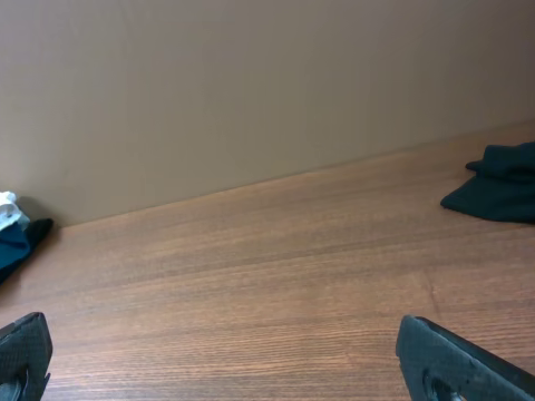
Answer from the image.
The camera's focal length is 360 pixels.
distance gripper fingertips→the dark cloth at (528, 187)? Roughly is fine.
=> 435 mm from the fingertips.
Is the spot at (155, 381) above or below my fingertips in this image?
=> The spot at (155, 381) appears below the fingertips in the image.
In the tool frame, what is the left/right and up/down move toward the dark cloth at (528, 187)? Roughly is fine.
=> It's 318 mm to the right and 78 mm down.
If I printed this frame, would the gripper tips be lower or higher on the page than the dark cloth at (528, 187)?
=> The gripper tips are lower in the frame.
